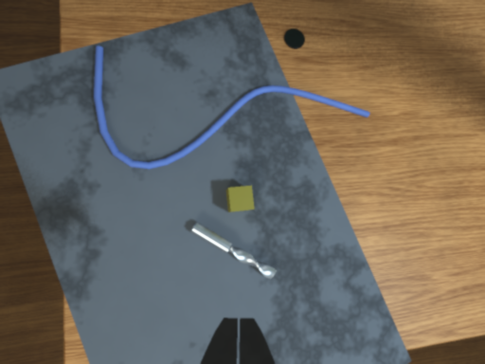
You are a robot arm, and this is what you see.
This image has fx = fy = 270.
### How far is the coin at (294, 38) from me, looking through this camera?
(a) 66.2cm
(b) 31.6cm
b

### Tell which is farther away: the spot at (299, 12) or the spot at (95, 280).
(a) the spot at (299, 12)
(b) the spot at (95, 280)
a

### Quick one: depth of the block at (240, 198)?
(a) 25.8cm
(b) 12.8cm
a

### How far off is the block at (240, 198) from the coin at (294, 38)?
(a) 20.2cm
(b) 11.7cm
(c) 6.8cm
a

